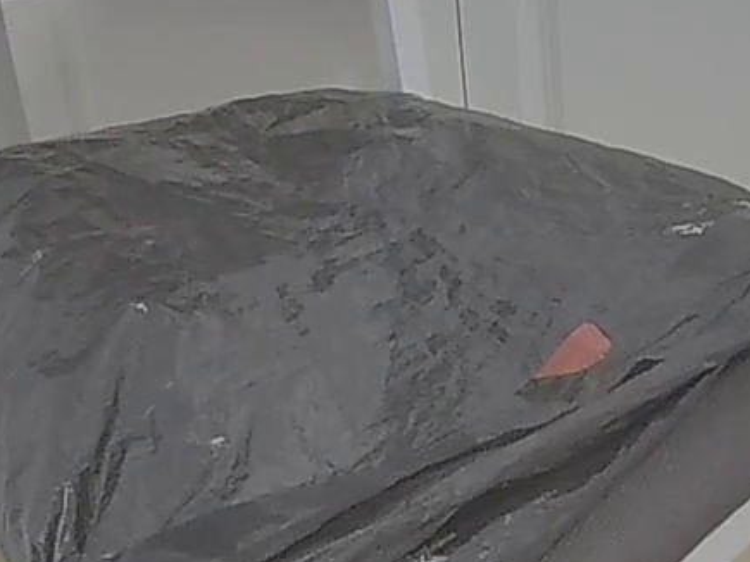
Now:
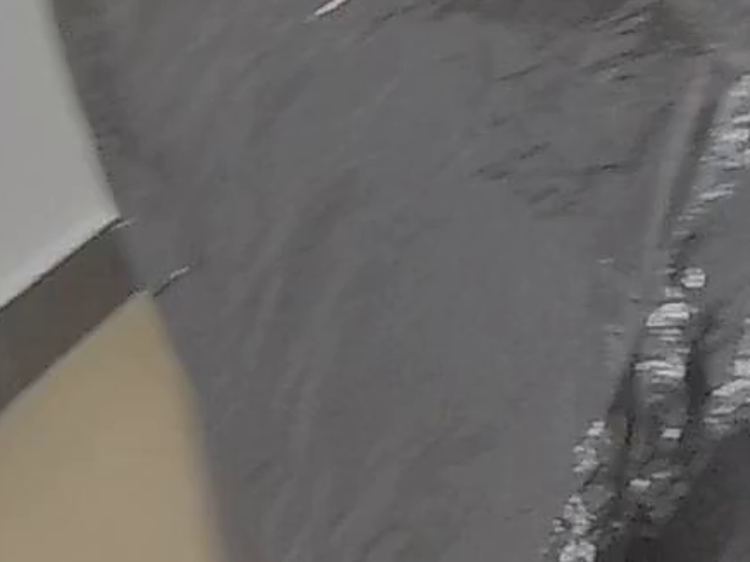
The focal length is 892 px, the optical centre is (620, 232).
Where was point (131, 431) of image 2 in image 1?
out of view
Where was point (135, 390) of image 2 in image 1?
out of view
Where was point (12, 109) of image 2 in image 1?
out of view
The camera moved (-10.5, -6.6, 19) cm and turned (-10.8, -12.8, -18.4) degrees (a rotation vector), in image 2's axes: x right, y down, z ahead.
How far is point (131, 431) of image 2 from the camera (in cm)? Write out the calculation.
Same point in image 1: out of view, so can't triangulate
Depth ~ 68.3 cm
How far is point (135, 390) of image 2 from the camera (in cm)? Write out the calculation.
Same point in image 1: out of view, so can't triangulate
Depth ~ 71.8 cm
